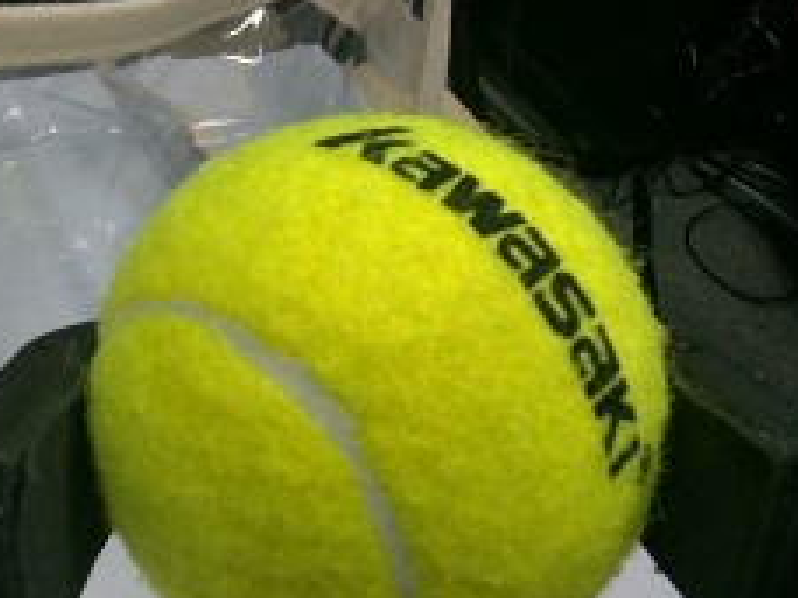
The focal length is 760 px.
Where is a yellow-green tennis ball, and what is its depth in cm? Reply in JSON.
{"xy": [383, 382], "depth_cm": 6.6}
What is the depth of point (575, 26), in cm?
144.2
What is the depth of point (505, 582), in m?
0.069
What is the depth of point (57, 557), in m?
0.076
